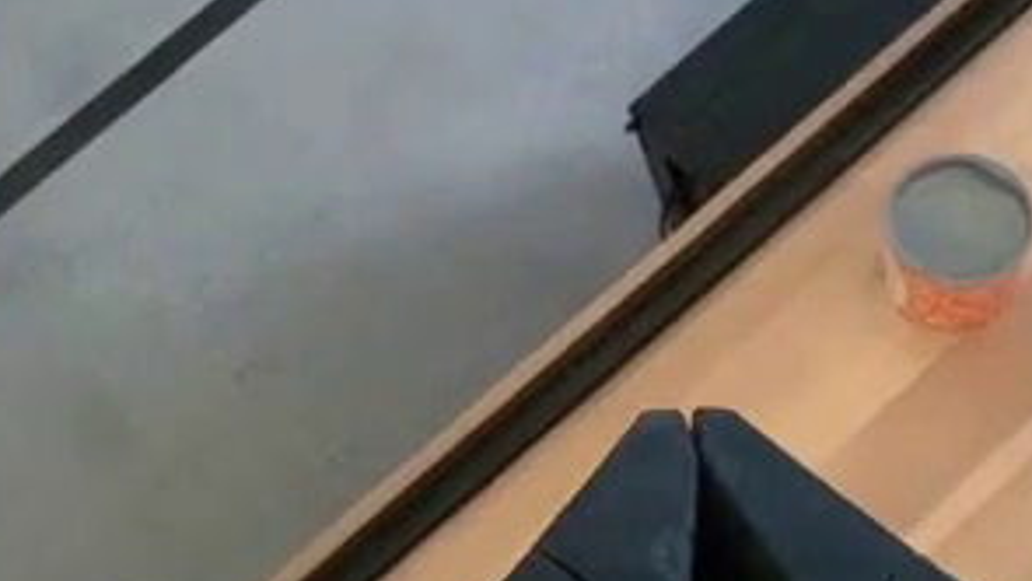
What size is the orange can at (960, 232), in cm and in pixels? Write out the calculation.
Actual size: about 8.0 cm
Edges: (960, 155), (960, 330)
Size in pixels = 330 - 155 = 175 px
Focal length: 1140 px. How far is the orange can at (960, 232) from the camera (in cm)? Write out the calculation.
Depth = focal length * actual size / size in pixels = 1140 * 8.0 / 175 = 52.1 cm
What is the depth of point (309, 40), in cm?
182.1
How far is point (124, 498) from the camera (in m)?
1.542
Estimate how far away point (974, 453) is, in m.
0.508
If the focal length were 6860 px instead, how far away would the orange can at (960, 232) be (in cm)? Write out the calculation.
Depth = focal length * actual size / size in pixels = 6860 * 8.0 / 175 = 313.6 cm
